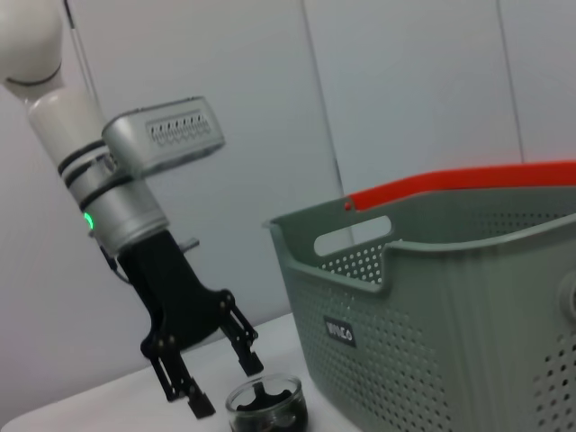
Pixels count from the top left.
1. what's the gap in depth from pixel (493,199) to pixel (57,211)
(1) 19.3 cm
(2) 49.7 cm
(3) 31.0 cm
(1) 19.3 cm
2. depth from camera for pixel (72,282)
(1) 83.4 cm
(2) 56.1 cm
(1) 83.4 cm
3. Estimate the true distance between pixel (72,282) and pixel (5,252).
(1) 31.5 cm
(2) 17.8 cm
(3) 10.1 cm
(3) 10.1 cm
4. For the log: distance between pixel (236,114) and pixel (325,187)?
(1) 20.4 cm
(2) 40.1 cm
(1) 20.4 cm
